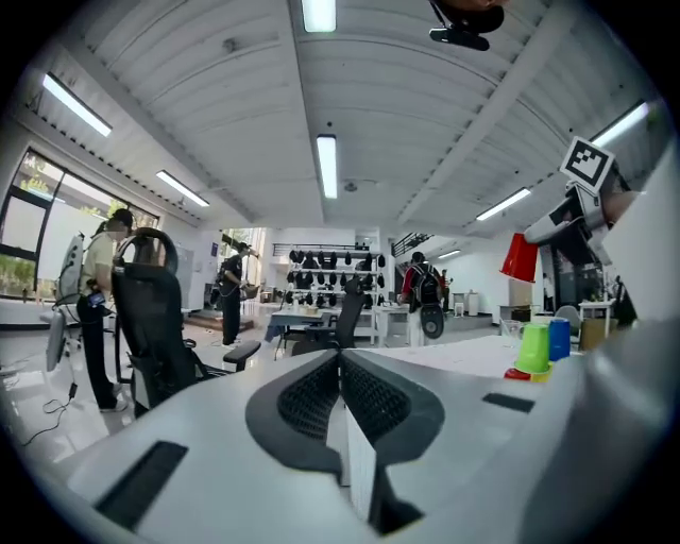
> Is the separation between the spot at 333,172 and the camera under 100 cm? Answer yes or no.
no
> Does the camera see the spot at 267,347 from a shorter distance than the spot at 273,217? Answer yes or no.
yes
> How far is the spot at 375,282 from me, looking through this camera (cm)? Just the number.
327
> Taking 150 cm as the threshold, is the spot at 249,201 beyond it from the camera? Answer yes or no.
yes
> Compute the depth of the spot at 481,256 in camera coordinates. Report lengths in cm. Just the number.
389
